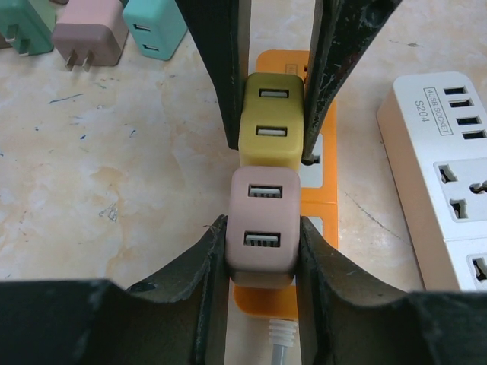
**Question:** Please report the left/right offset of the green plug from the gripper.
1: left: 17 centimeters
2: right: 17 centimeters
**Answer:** 1

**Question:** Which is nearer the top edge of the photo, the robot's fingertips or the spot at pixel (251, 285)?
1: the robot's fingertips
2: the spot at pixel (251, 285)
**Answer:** 1

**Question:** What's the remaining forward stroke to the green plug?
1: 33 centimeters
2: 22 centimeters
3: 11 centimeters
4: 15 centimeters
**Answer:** 4

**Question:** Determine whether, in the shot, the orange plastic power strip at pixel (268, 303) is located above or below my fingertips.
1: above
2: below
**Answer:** 2

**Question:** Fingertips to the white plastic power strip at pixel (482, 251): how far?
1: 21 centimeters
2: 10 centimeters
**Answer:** 2

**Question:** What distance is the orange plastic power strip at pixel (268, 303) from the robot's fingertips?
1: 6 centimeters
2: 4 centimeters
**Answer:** 2

